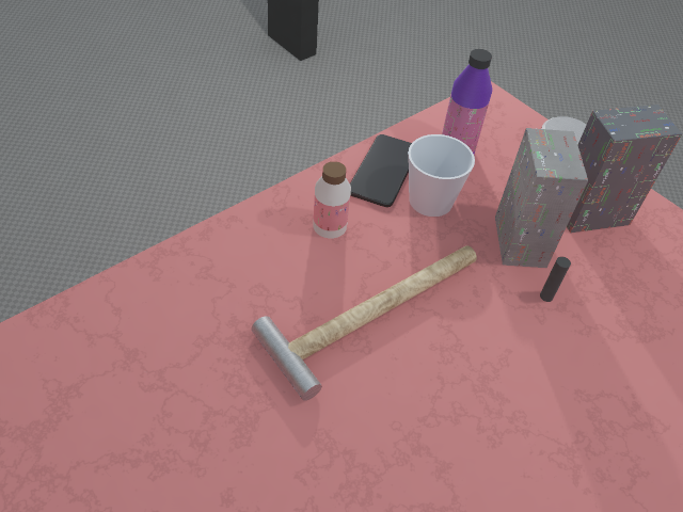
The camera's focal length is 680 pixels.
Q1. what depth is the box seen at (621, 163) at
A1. 87.5 cm or so.

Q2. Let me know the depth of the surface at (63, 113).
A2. I'd estimate 204.9 cm.

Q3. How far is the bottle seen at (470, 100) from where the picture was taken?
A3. Maybe 96.0 cm.

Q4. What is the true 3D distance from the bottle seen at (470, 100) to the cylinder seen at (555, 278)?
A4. About 28.4 cm apart.

